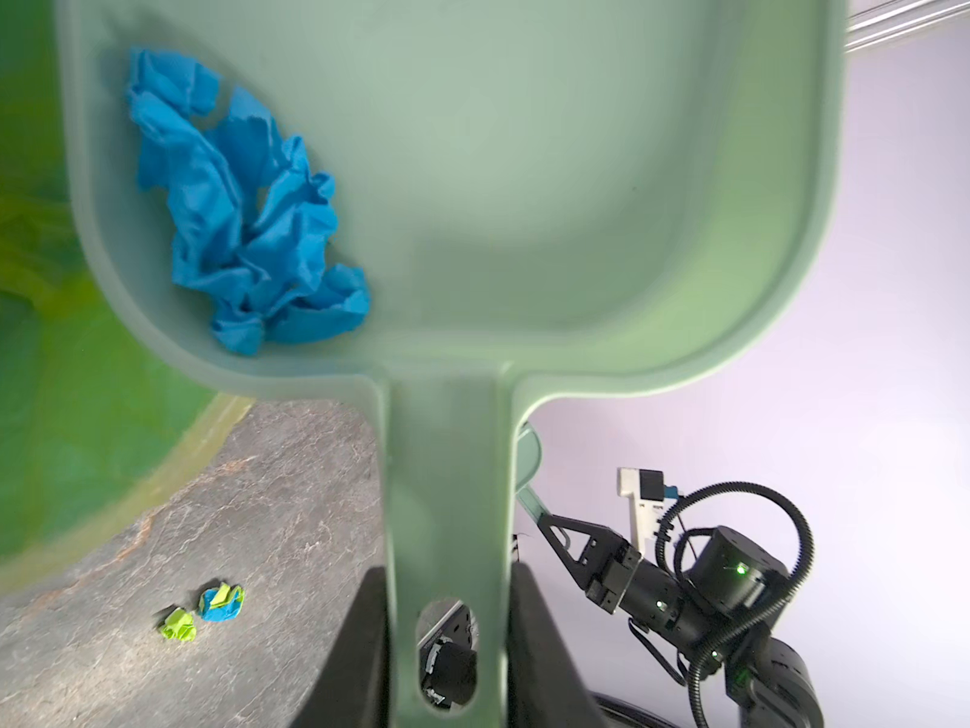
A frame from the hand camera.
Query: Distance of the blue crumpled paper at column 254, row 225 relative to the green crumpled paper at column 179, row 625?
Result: Close to 36.2 centimetres.
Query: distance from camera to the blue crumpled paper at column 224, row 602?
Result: Around 35.1 centimetres.
